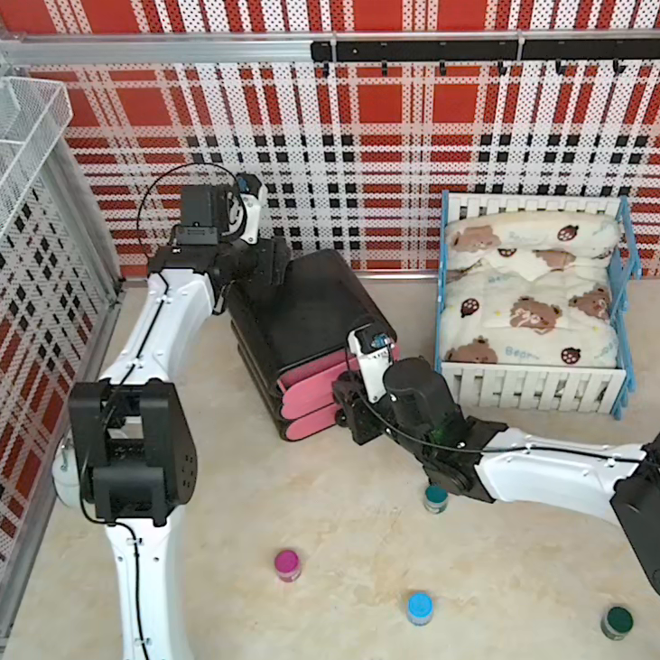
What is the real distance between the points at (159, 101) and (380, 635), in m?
0.832
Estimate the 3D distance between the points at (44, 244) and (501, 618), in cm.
89.6
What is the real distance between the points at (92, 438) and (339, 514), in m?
0.433
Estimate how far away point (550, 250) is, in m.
1.097
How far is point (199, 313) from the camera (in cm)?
72.2
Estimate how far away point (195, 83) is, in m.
0.981
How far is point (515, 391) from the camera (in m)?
1.020
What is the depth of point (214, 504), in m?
0.961
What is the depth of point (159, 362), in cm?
62.5
